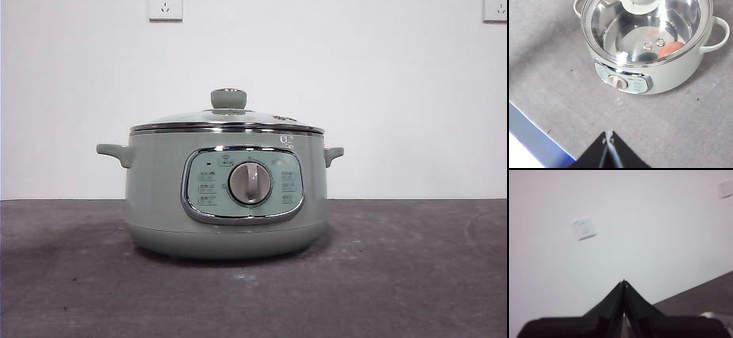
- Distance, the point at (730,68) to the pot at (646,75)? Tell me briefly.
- Roughly 8.5 inches in a straight line.
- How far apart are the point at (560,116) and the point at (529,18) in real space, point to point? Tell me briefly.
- Best guess: 12.6 inches.
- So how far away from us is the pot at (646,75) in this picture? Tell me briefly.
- Around 16.1 inches.
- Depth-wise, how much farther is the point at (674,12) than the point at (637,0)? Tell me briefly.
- 4.4 inches farther.
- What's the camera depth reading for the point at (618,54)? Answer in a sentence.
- The depth is 21.1 inches.
